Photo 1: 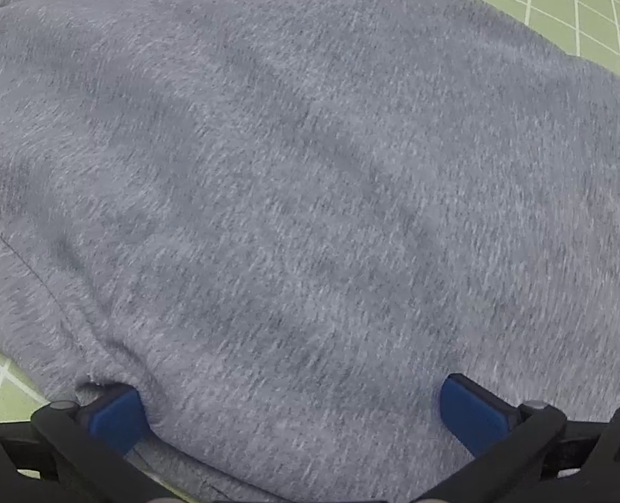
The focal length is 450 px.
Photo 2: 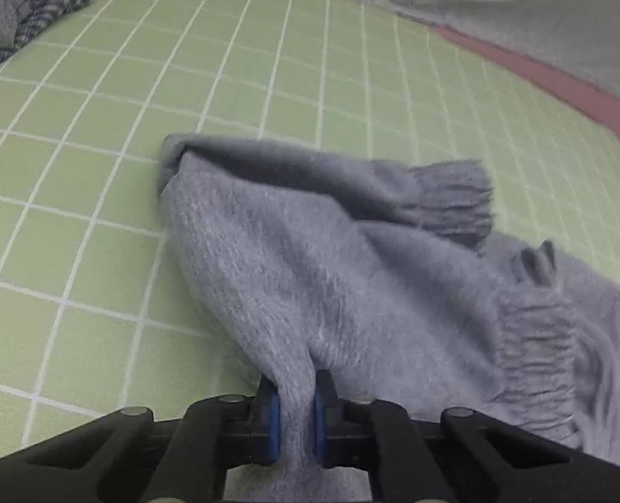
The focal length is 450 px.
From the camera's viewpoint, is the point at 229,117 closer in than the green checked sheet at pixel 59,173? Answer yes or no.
no

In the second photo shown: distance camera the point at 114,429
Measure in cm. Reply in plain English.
The point at 114,429 has a depth from the camera of 8.0 cm.

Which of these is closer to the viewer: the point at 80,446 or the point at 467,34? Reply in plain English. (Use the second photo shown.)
Between the point at 80,446 and the point at 467,34, the one that comes first in depth is the point at 80,446.

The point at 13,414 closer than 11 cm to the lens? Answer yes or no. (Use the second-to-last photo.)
no

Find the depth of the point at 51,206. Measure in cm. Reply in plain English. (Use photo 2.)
The distance between the lens and the point at 51,206 is 19.5 cm.

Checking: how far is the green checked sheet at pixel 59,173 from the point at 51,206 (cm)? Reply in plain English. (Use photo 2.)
The 3D distance between the green checked sheet at pixel 59,173 and the point at 51,206 comes to 2.2 cm.

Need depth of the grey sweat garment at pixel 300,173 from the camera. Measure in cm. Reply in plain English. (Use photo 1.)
The grey sweat garment at pixel 300,173 has a depth from the camera of 16.6 cm.

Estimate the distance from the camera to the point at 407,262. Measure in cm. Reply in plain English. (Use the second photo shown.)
The point at 407,262 is at a depth of 19.6 cm.

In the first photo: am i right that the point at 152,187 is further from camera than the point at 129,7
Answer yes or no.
no

